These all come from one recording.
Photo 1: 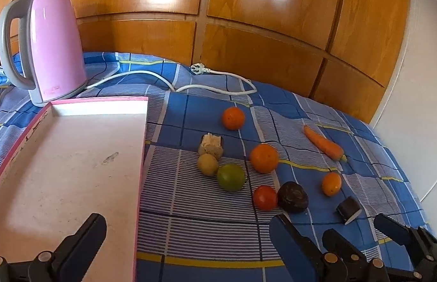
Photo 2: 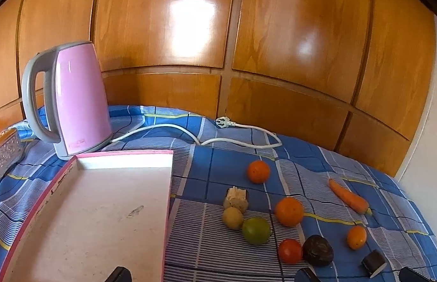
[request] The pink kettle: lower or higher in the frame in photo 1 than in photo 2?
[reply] higher
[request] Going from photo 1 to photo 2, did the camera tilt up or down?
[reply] up
